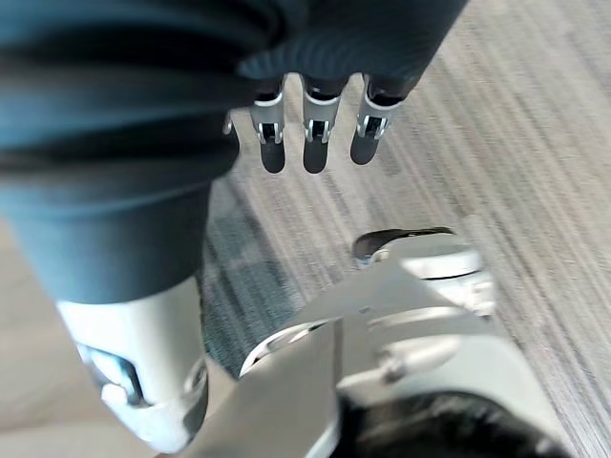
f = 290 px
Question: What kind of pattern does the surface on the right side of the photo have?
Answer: It has streaky lines running diagonally, like wood grain.

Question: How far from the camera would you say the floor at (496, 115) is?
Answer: 20.6 inches

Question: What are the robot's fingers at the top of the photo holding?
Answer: Nothing

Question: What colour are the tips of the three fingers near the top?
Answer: Black

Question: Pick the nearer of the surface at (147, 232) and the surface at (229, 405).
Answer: The surface at (147, 232)

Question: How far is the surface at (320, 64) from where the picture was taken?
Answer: 2.6 inches

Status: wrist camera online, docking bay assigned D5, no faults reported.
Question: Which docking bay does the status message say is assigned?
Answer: D5

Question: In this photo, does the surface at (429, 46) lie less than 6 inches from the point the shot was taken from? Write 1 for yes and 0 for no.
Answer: 1

